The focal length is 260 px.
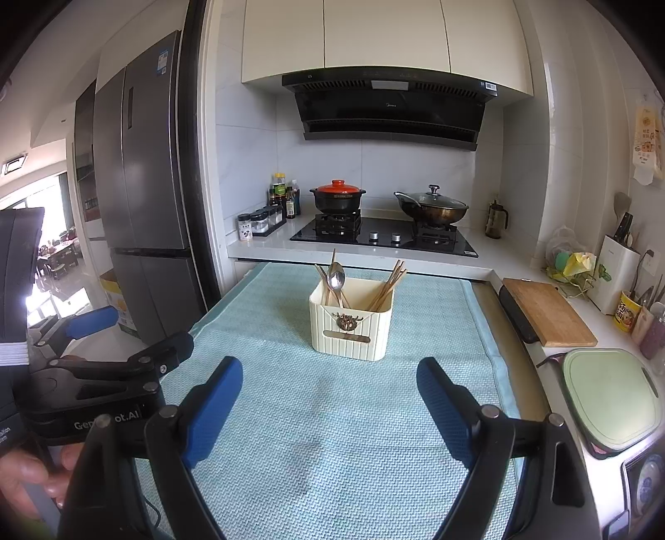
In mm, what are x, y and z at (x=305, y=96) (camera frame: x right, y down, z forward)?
(-110, -898, 952)

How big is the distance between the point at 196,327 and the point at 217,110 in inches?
31.88

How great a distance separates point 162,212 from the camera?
3.065 feet

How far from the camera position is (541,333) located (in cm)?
43.1

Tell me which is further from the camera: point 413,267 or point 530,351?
point 413,267

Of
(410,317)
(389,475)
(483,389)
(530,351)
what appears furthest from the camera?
(410,317)

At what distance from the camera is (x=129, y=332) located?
1646 millimetres

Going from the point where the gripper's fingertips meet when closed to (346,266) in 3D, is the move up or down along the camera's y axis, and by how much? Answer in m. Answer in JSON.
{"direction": "up", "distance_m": 0.110}

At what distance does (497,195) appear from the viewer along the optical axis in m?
1.13

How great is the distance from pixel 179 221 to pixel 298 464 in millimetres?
1013

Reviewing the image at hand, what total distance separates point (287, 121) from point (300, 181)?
15.02 inches

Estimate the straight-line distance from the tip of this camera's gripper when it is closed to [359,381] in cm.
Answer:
38.4

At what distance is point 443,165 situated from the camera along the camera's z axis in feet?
3.77

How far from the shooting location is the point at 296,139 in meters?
1.26

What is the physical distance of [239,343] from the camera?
0.57 metres

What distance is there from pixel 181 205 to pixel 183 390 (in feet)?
2.55

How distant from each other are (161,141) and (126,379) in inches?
44.08

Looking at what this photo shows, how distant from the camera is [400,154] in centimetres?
118.4

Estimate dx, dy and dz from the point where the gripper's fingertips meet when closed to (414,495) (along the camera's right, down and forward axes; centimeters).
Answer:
(12.3, 26.6, 13.3)

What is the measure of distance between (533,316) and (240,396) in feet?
2.29

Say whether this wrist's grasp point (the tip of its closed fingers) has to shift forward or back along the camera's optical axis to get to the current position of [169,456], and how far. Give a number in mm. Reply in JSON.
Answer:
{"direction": "back", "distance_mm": 78}

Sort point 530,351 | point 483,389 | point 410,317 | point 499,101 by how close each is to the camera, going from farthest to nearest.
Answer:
point 499,101
point 410,317
point 530,351
point 483,389

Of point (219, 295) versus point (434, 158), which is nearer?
point (219, 295)

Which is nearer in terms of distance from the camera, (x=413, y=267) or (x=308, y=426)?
(x=308, y=426)

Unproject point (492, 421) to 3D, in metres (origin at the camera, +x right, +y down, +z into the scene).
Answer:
(0.056, 0.046, 0.065)

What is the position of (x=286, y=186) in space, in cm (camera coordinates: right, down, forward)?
(-22.9, -54.4, 129.2)

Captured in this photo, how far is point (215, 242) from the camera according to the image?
936mm
